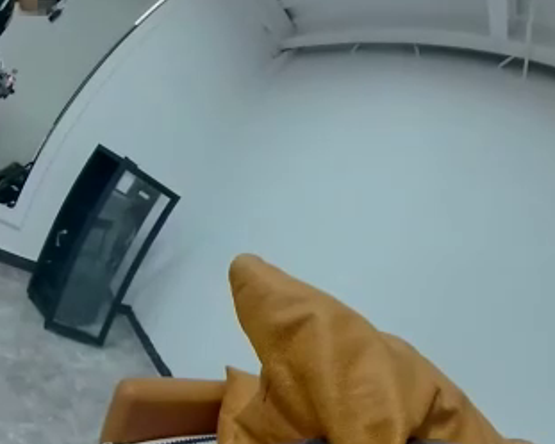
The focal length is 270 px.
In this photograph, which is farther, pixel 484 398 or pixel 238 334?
pixel 238 334

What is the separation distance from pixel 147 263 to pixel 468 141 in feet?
7.844

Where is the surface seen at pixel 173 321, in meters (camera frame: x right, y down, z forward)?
(-0.707, 0.614, 1.735)

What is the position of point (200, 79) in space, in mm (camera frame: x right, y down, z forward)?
(-645, -1153, 2264)

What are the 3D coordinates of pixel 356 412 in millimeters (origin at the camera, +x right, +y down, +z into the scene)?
(26, 72, 82)

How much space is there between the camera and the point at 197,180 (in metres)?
2.337

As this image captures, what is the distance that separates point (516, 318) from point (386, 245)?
0.609 metres

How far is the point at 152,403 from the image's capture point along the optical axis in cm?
62.7

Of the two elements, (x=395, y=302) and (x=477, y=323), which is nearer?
(x=477, y=323)

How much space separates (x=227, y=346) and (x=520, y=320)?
1.365m

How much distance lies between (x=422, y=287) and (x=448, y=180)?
52.4 centimetres

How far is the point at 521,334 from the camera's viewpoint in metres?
0.605

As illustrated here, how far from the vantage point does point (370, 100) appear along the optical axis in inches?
64.69

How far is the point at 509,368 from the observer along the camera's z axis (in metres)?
0.574

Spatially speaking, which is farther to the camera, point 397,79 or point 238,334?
point 397,79

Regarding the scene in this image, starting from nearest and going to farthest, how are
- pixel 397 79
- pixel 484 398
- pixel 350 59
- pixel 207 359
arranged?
pixel 484 398 < pixel 207 359 < pixel 397 79 < pixel 350 59

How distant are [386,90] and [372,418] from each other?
1.895 m

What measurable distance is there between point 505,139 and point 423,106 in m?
0.509

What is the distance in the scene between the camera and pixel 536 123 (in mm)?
953

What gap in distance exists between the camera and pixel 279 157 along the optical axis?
184.1 cm

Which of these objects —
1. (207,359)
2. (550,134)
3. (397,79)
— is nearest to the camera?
(550,134)

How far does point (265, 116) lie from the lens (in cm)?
222.0

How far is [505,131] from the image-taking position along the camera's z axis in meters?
1.028
